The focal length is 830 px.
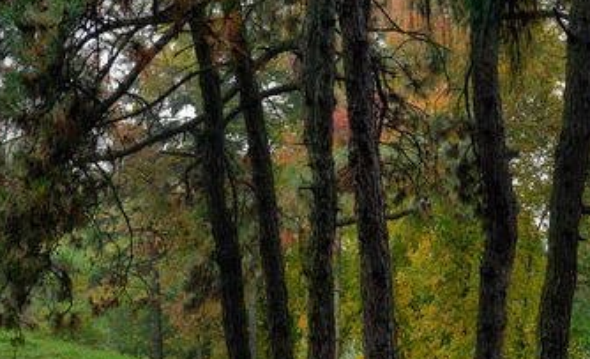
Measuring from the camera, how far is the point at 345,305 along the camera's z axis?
23.2 m

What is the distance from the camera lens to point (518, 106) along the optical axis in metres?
16.0

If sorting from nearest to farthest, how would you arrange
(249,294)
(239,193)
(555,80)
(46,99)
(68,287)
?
(46,99)
(68,287)
(239,193)
(555,80)
(249,294)

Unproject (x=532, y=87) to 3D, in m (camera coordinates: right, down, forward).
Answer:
(4.37, -1.68, 15.33)

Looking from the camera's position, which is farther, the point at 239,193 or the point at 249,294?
the point at 249,294

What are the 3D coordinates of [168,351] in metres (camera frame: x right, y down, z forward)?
(-5.07, 6.88, 32.75)

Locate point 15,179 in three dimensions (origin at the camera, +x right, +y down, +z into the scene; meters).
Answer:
(-2.39, 0.00, 7.05)

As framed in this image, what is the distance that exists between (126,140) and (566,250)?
4969 mm

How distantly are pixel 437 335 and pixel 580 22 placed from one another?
380 inches

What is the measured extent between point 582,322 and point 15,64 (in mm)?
14089

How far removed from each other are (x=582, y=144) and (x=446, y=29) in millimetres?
3249

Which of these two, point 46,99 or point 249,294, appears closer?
point 46,99

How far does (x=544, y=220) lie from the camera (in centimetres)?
1629

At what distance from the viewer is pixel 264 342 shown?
85.7 feet

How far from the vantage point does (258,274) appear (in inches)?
611

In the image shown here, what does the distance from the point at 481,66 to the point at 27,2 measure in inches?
155

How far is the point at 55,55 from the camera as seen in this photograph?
248 inches

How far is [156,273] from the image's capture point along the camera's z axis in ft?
70.4

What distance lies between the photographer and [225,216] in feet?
27.5

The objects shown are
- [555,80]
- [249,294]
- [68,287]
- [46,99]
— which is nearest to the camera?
[46,99]

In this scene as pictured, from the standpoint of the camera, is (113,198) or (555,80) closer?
(113,198)

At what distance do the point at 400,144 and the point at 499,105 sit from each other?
3116 mm

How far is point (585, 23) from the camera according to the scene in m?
9.33
